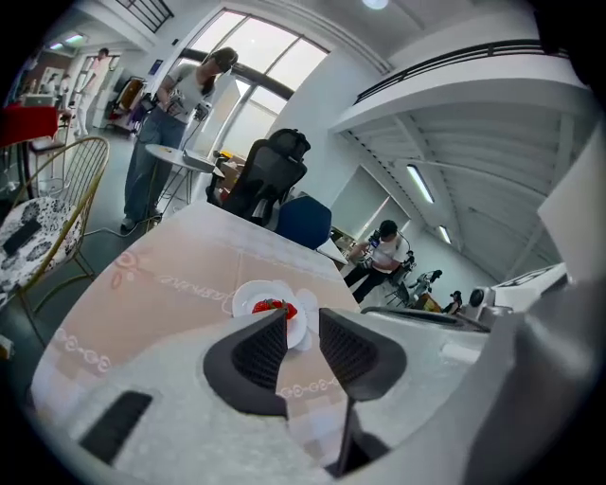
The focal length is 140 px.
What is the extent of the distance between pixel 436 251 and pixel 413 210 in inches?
69.03

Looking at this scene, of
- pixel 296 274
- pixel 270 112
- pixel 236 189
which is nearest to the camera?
pixel 296 274

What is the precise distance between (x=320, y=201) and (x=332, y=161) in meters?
1.116

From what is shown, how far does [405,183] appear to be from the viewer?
3.541m

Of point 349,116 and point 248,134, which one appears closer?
point 349,116

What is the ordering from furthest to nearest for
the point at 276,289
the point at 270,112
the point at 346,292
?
the point at 270,112, the point at 346,292, the point at 276,289

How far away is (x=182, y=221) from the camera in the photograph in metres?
0.309

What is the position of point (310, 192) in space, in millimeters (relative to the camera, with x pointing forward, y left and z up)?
(3722, -177, 1259)

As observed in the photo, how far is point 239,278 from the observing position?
0.951 feet

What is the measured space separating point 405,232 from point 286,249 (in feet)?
20.035

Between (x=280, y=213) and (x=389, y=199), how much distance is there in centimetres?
452.9

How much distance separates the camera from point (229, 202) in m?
0.946

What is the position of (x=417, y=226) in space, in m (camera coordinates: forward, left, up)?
(4.920, -4.629, 0.519)

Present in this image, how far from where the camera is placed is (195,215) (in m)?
0.362

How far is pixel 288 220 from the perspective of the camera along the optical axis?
1124mm

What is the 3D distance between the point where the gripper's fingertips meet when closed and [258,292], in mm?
210

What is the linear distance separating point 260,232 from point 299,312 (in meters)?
0.322

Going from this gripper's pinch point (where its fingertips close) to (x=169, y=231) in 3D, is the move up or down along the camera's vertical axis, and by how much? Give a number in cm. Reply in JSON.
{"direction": "up", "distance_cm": 7.2}

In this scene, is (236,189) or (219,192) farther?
(219,192)

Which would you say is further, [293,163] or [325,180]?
[325,180]

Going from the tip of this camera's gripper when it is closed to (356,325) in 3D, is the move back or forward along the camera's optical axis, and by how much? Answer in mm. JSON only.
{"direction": "back", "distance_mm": 42}

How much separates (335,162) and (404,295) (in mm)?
4194

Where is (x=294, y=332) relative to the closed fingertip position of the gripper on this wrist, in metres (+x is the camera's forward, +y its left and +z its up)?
(0.142, 0.025, -0.129)

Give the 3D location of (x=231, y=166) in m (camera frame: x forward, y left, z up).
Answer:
(2.387, 1.374, 1.403)

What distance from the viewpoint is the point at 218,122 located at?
7.107ft

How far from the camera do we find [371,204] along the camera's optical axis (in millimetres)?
4281

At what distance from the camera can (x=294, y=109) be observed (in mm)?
2639
